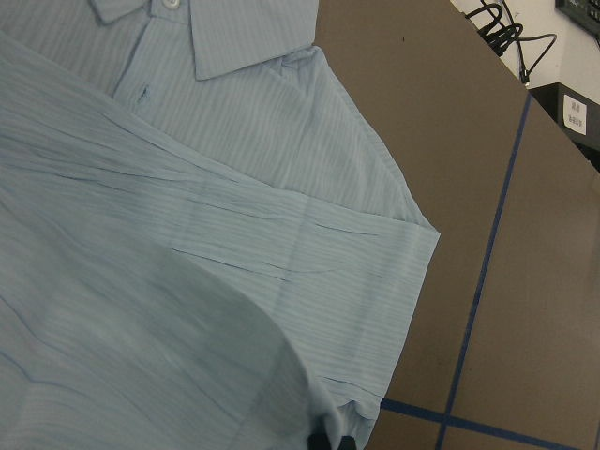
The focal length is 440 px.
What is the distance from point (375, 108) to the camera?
1.295ft

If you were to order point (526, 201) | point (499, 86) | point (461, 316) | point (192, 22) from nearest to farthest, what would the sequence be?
point (192, 22) → point (461, 316) → point (499, 86) → point (526, 201)

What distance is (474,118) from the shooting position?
0.482 m

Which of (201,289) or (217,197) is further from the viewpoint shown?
(217,197)

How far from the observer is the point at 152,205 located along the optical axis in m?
0.279

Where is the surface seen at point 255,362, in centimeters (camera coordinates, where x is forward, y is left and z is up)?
(23.4, 2.4, -7.2)

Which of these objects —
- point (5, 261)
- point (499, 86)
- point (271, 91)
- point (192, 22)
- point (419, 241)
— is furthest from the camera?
point (499, 86)

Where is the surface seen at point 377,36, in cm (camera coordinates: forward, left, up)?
(39.5, -7.0, 17.4)

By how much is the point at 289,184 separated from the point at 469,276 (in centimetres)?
25.3

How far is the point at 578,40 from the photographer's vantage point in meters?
0.846

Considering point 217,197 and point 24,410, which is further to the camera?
point 217,197

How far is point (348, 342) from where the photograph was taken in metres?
0.369

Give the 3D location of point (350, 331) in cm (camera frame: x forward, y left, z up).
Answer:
(37.1, -4.2, -8.8)

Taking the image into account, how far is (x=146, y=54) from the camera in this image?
0.906ft

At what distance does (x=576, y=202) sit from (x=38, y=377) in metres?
0.674

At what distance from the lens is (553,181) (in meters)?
0.586

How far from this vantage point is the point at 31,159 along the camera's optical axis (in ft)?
0.790

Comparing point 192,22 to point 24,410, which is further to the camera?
point 192,22

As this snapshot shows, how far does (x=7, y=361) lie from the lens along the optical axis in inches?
9.05

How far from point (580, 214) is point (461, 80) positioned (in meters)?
0.322

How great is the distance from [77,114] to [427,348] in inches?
14.49

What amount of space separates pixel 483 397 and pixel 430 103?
332mm

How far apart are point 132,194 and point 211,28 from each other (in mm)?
128
